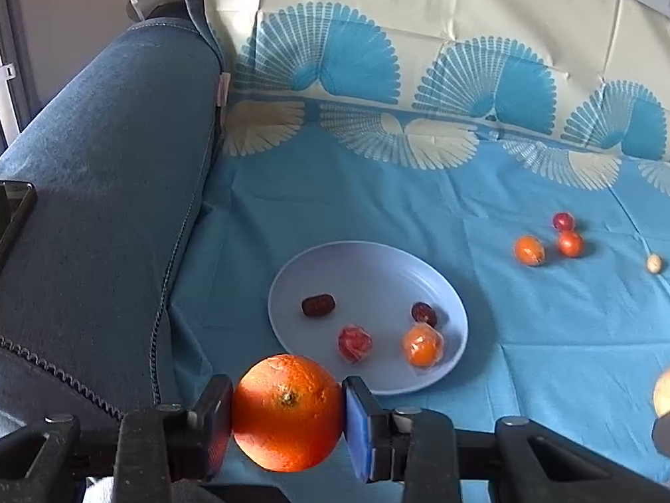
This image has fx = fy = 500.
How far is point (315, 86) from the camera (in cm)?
76.3
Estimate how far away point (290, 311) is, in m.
0.481
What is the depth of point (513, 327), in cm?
50.0
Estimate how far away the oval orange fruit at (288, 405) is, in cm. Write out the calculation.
True span ≈ 3.5 cm
Edges: (288, 354), (288, 471)
Apparent span = 471 − 354 = 117 px
Depth = focal length × true span / apparent span = 500 × 3.5 / 117 = 15.0 cm
